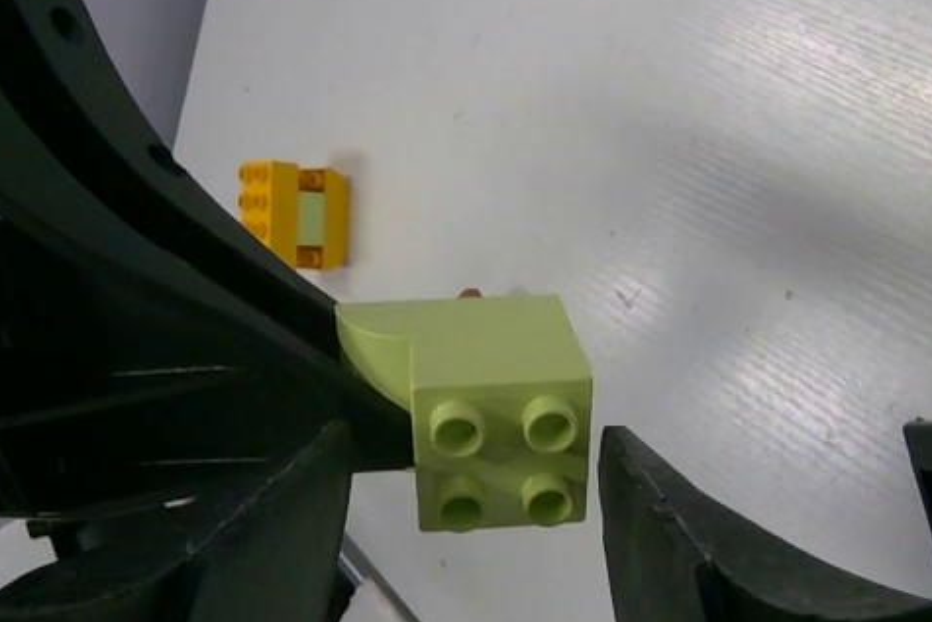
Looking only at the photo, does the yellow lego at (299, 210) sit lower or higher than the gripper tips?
In the photo, the yellow lego at (299, 210) appears higher than the gripper tips.
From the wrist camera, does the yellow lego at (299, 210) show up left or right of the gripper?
Hmm, left.
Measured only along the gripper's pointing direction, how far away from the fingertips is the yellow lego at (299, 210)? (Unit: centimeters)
Around 26.9 cm forward.
